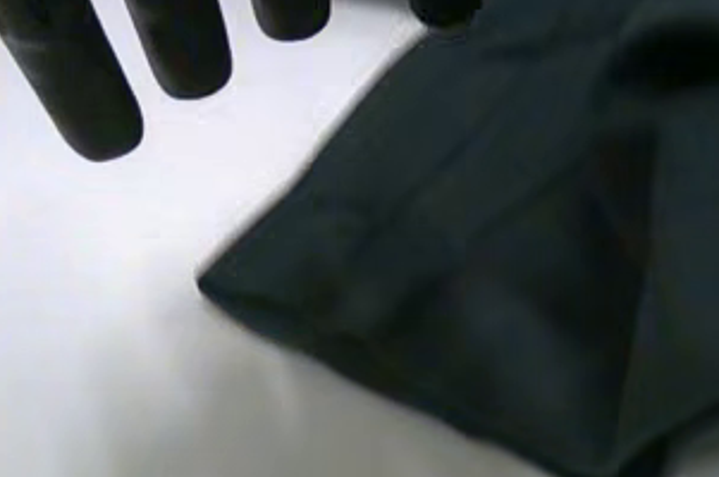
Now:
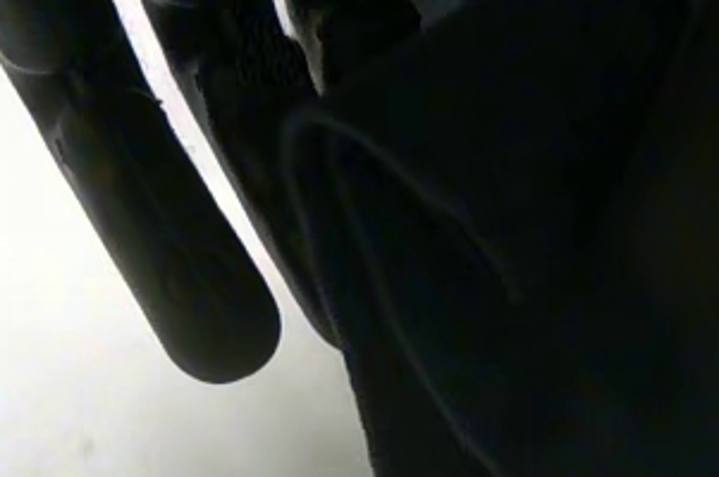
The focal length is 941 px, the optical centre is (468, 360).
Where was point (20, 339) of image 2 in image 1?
[152, 429]
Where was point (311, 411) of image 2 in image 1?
out of view
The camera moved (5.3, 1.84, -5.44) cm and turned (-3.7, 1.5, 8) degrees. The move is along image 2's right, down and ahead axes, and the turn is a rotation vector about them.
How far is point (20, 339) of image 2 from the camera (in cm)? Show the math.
Match in image 1: (152, 429)
Lens distortion: small
With the camera's turn undone = (152, 429) rotated by (3.7, -1.5, -8) degrees = (134, 414)
Disparity in x = 134 - 20 = 114 px
Pixels from centre = 134 - 468 = -334 px
Depth = (focal length * move right - pixels from centre * move ahead) / disparity = (941 * 5.3 - (-334) * (-5.44)) / 114 = (4987.3 - 1816.96) / 114 = 3170.34 / 114 = 27.8 cm
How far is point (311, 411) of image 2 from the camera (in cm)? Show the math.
Match in image 1: out of view, so can't triangulate
Depth: about 22.2 cm
